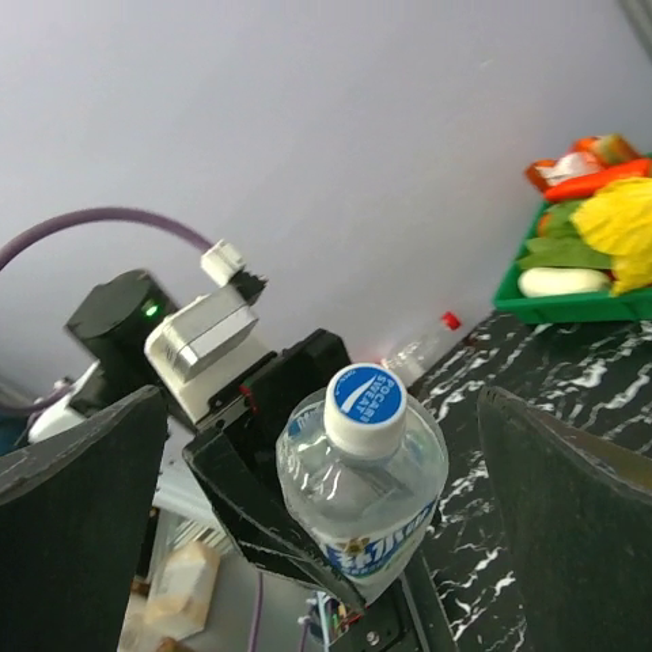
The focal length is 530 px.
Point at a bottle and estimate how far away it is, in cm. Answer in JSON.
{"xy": [360, 451], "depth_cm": 19.4}
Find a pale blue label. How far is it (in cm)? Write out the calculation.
Location: (367, 393)
Endpoints: (333, 394), (401, 394)
Size in the image = 401 - 333 = 68 px
Physical size ~ 2.5 cm
Distance = focal length * physical size / size in the image = 530 * 2.5 / 68 = 19.5 cm
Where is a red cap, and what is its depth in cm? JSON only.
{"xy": [448, 318], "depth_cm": 85.3}
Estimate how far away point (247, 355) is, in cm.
29.2
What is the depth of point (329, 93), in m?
0.72
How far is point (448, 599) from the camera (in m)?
0.58
